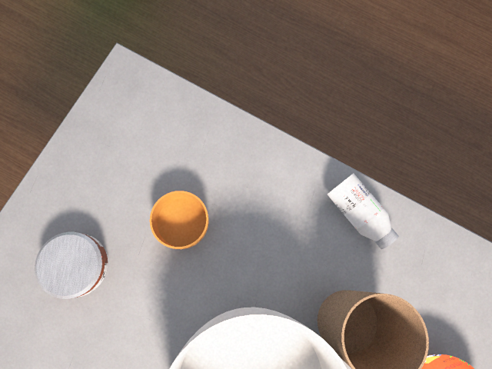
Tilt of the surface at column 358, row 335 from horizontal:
0°
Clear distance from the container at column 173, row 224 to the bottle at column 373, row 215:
17 centimetres
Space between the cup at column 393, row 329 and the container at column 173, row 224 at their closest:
18 centimetres
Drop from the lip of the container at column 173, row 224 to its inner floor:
4 centimetres
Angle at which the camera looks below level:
78°
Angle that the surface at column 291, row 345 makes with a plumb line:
90°
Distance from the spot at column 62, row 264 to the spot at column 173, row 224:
15 centimetres
